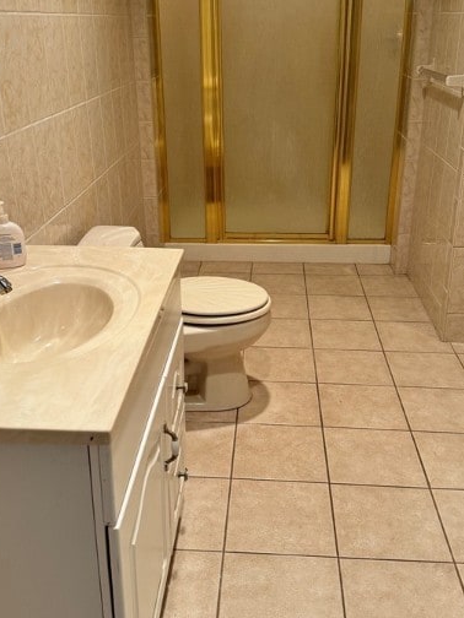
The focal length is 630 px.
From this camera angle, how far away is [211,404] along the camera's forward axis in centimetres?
221

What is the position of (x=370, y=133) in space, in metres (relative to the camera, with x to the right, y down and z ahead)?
(0.73, -0.93, 3.27)

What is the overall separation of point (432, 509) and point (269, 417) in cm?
62

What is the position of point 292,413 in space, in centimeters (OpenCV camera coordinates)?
(21, 37, 221)

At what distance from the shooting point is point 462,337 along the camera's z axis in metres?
2.68

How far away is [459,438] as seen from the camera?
208 cm

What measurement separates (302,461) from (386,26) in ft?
7.34

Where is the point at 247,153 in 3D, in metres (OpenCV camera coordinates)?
(0.08, -0.85, 3.40)

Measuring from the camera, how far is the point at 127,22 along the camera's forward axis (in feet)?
9.58

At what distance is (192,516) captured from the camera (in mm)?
1761

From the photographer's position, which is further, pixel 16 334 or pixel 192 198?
pixel 192 198

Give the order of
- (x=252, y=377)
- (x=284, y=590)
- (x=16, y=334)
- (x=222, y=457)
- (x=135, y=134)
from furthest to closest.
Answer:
(x=135, y=134) → (x=252, y=377) → (x=222, y=457) → (x=284, y=590) → (x=16, y=334)

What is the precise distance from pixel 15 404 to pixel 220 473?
3.76 feet

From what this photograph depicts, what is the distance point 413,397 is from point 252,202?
1633 mm

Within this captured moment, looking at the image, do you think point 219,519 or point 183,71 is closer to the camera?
point 219,519

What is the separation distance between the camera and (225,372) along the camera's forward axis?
2.19 meters

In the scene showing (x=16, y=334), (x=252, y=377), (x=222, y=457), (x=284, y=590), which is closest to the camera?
(x=16, y=334)

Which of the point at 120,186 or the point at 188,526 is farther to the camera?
the point at 120,186

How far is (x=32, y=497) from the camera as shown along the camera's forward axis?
2.89ft

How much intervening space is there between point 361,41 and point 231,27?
2.18 ft

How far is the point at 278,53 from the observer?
3175mm

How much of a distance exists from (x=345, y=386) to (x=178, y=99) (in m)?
1.81

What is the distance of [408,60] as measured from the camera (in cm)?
307
